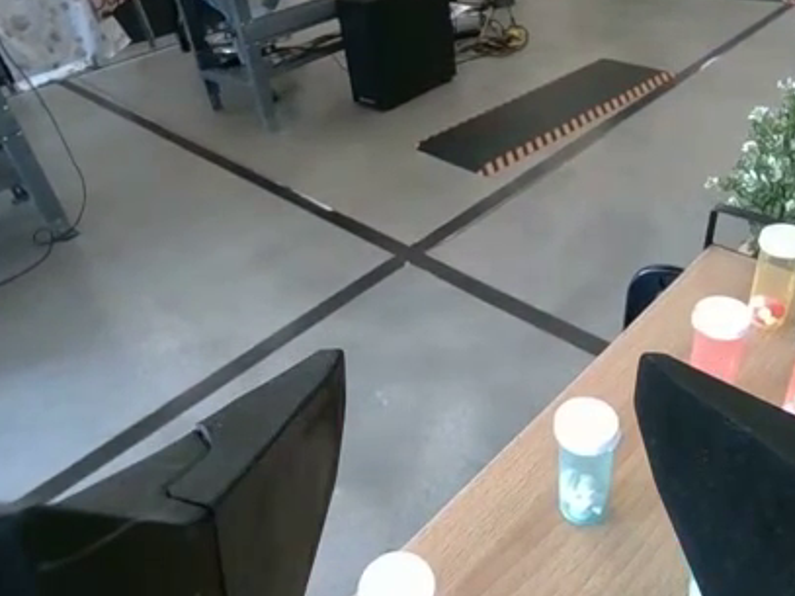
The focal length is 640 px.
the green bottle grasp width ... 0.9 inches
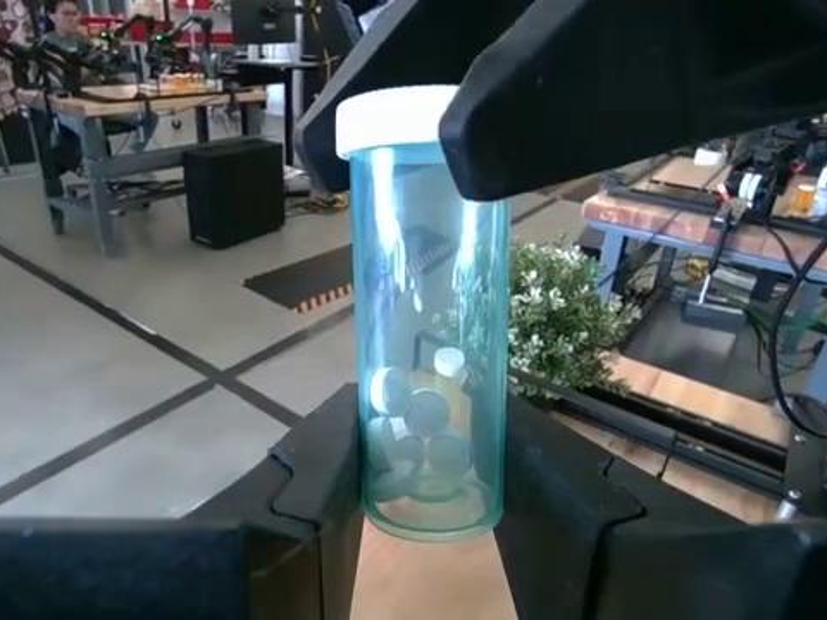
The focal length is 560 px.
the blue-green bottle grasp width ... 0.9 inches
